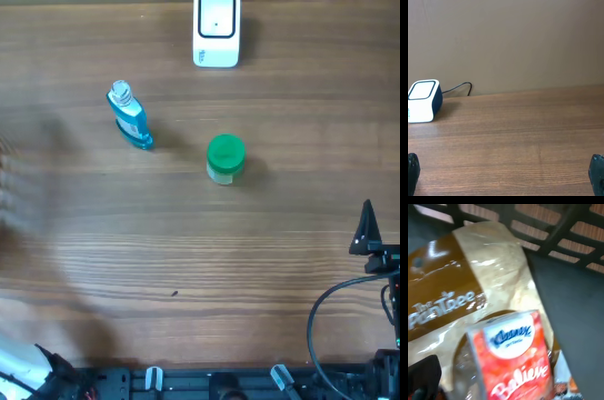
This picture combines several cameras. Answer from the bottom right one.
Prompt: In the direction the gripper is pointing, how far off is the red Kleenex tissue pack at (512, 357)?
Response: 0.7 inches.

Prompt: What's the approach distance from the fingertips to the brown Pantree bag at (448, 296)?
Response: 2.1 inches.

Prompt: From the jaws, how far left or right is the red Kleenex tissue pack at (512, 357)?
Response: 0.4 inches left.

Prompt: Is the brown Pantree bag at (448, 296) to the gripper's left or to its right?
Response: Left.

